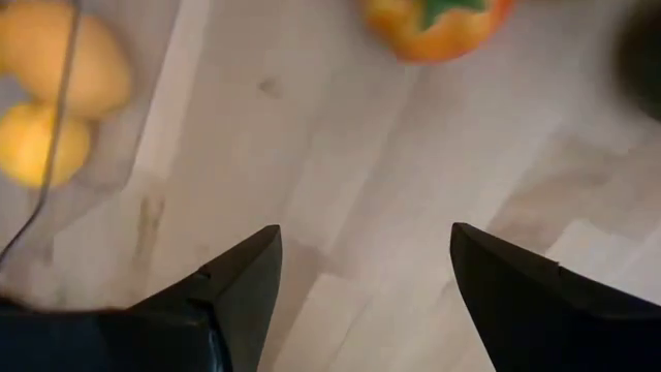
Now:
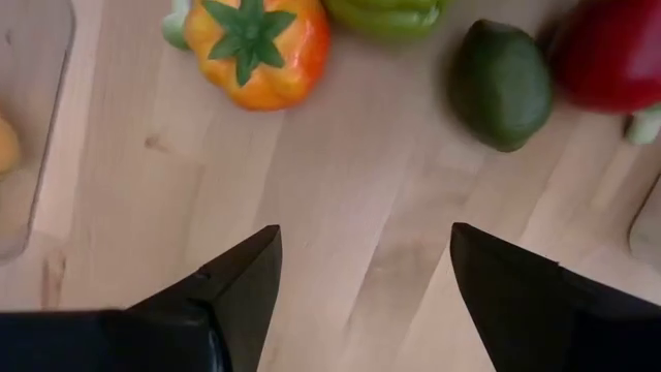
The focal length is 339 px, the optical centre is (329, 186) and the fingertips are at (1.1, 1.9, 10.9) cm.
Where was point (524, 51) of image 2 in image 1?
out of view
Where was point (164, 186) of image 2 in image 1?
[274, 135]
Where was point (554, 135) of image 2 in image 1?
out of view
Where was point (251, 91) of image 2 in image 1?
[428, 37]
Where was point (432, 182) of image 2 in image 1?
[571, 158]
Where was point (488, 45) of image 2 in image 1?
out of view
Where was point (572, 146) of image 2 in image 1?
out of view
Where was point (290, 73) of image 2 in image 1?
[482, 21]
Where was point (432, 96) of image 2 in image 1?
[600, 62]
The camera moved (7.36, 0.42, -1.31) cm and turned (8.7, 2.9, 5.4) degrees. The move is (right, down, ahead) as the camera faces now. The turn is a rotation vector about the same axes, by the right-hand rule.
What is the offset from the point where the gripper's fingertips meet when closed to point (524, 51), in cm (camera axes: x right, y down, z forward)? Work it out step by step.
Same point in image 1: out of view, so can't triangulate
Depth by eye ≈ 18.0 cm
Right of the camera ≈ 10.5 cm
Down from the camera ≈ -7.3 cm
Offset = (right, down, depth) − fingertips = (10.5, -7.3, 18.0) − (1.1, 1.9, 10.9) = (9.4, -9.2, 7.1) cm
Between the fingers? no
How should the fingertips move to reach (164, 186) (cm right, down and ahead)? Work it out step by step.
Same point in image 1: (274, 135)
Lens distortion: small
Without the rotation = (274, 135) rotated by (-8.7, -2.9, -5.4) degrees = (255, 193)
Parallax in x = 255 − 164 = 91 px
Pixels from centre = 255 − 329 = -74 px
Depth = (focal length × move right − pixels from centre × move ahead) / parallax = (339 × 7.36 − (-74) × (-1.31)) / 91 = (2495.04 − 96.94) / 91 = 2398.1 / 91 = 26.4 cm
Right of the camera ≈ -13.0 cm
Down from the camera ≈ 0.0 cm
Offset = (right, down, depth) − fingertips = (-13.0, 0.0, 26.4) − (1.1, 1.9, 10.9) = (-14.1, -1.9, 15.5) cm
Between the fingers? no
